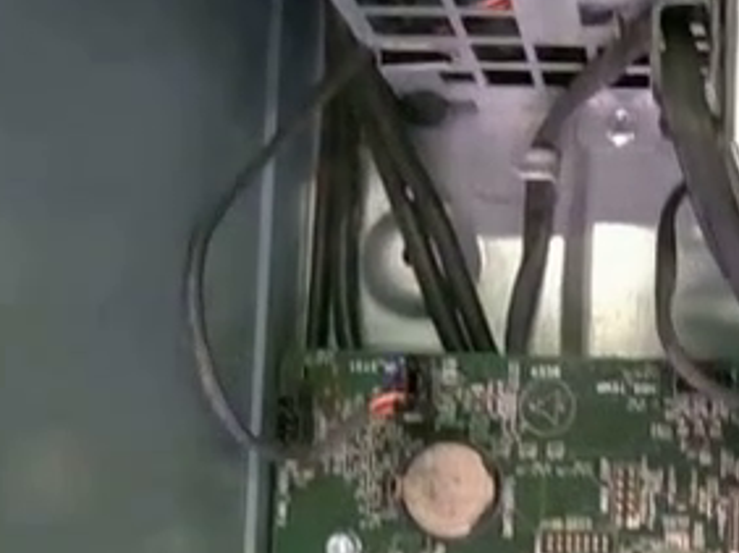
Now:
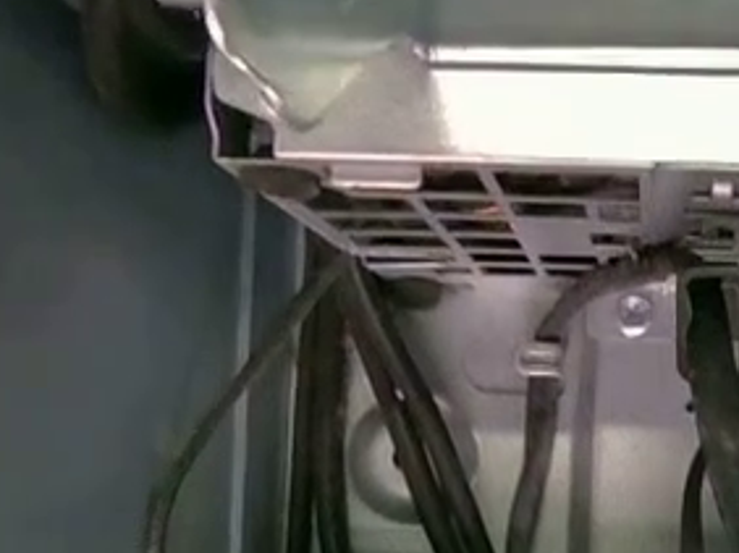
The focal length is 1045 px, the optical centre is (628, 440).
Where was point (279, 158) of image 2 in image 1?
out of view
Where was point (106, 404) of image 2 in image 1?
[156, 126]
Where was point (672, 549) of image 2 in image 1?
[656, 336]
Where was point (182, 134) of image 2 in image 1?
out of view
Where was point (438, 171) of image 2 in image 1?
out of view
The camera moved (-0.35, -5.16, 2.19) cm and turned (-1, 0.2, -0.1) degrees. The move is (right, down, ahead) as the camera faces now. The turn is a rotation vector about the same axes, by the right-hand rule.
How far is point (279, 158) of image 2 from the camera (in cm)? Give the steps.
In image 1: out of view, so can't triangulate
Depth by eye ≈ 13.4 cm
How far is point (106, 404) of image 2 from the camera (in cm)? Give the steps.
In image 1: (156, 126)
Lens distortion: small
Without the rotation = (156, 126) rotated by (1, -0.2, 0.1) degrees = (150, 105)
Shift in y = 105 - 404 = -299 px
Pixels from centre = 105 - 440 = -335 px
Depth = (focal length · move down - pixels from centre · move ahead) / shift = (1045 · (-5.16) - (-335) · 2.19) / (-299) = (-5392.2 - (-733.65)) / (-299) = -4658.55 / (-299) = 15.6 cm
